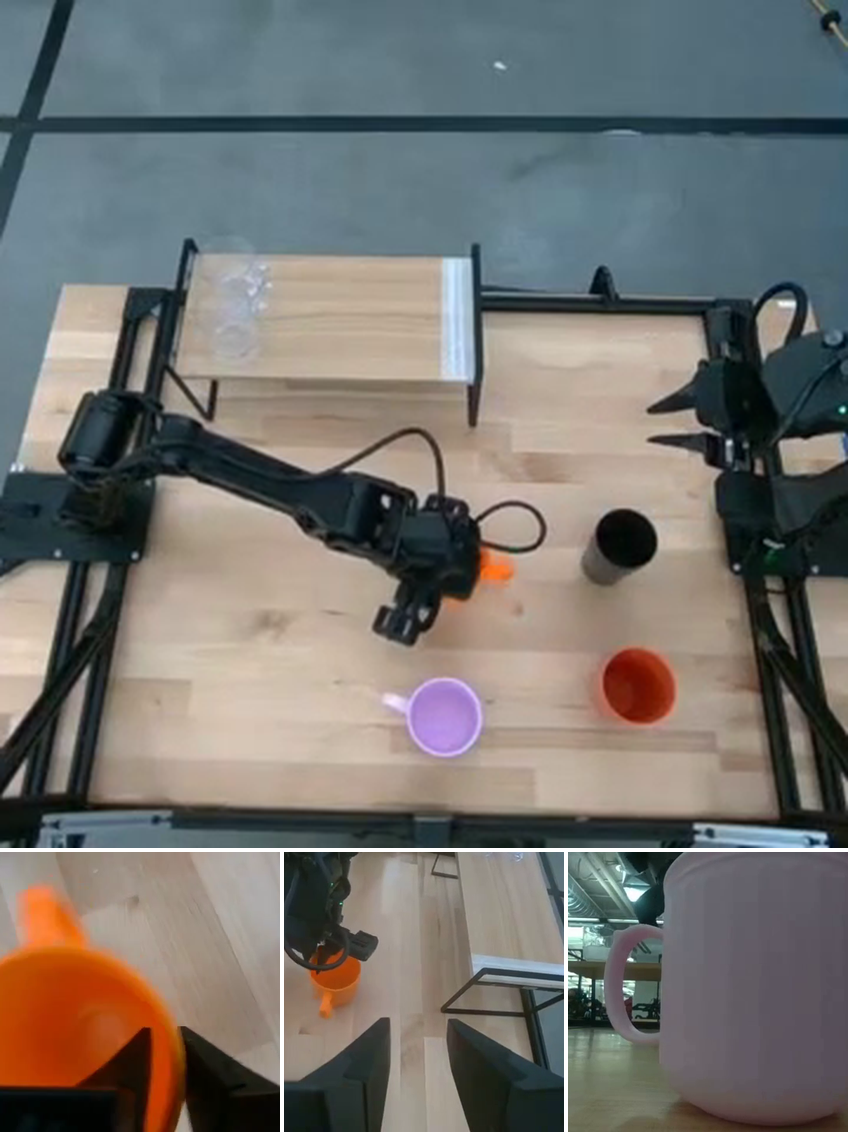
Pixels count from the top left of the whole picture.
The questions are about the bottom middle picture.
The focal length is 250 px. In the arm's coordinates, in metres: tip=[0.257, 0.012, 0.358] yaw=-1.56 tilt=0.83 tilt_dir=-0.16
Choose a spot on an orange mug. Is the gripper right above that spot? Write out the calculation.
Orange mug: pixel (336, 979)
Going straight down, the gripper lands at: (365, 1095)
Gap right in the image ≈ -0.068 m
Gap up in the image ≈ 0.194 m
Image right, in the arm's axes = (cos(yaw), sin(yaw)) = (cos(-1.56), sin(-1.56)) = (0.011, -1.000)
Image up, in the arm's axes = (-sin(yaw), cos(yaw)) = (1.000, 0.011)
Move = gap right × image right + gap up × image up = -0.068 × (0.011, -1.000) + 0.194 × (1.000, 0.011) = (0.193, 0.070) m
New position = tip + move = (0.257, 0.012) + (0.193, 0.070) = (0.450, 0.082) m
Distance to move = √(0.193² + 0.070²) = 0.205 m
Lined up (within 0.02 m)? 0.205 ≥ 0.02, so no
